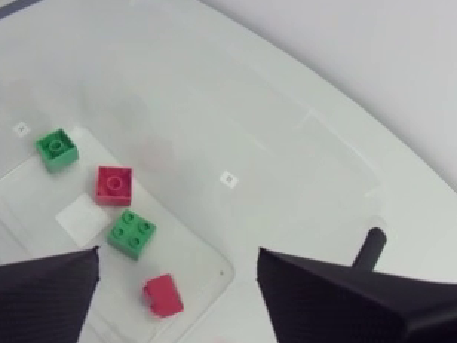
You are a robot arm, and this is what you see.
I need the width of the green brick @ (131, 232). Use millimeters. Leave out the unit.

32

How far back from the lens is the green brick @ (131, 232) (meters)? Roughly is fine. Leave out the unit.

0.28

